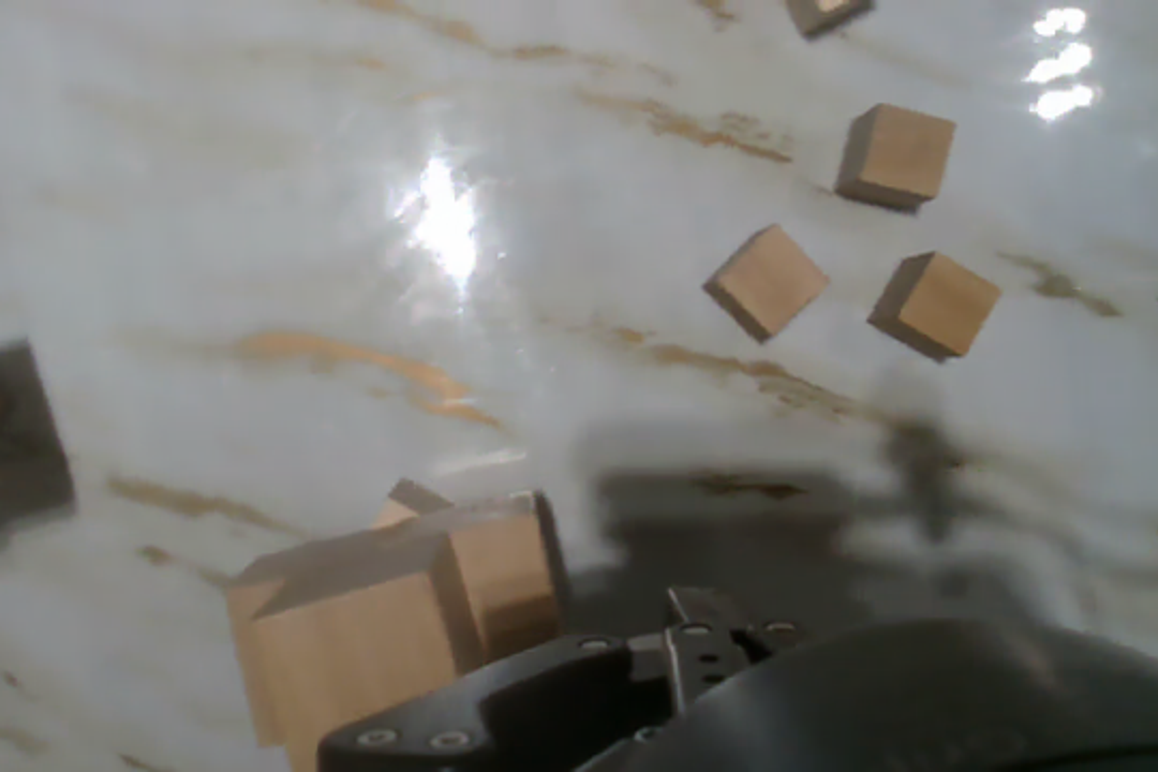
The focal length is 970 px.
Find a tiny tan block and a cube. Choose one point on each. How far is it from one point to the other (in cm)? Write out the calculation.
Tiny tan block: pixel (410, 502), depth ≈ 36.3 cm
Cube: pixel (940, 299), depth ≈ 35.8 cm
Gap in the image plane ≈ 21.0 cm
Depth gap = 36.3 - 35.8 = 0.5 cm
Straight-line distance = √(gap in the image plane² + depth gap²) = √(21.0² + 0.5²) = 21.0 cm
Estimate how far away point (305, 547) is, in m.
0.38
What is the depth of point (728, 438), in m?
0.39
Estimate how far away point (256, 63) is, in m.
0.38
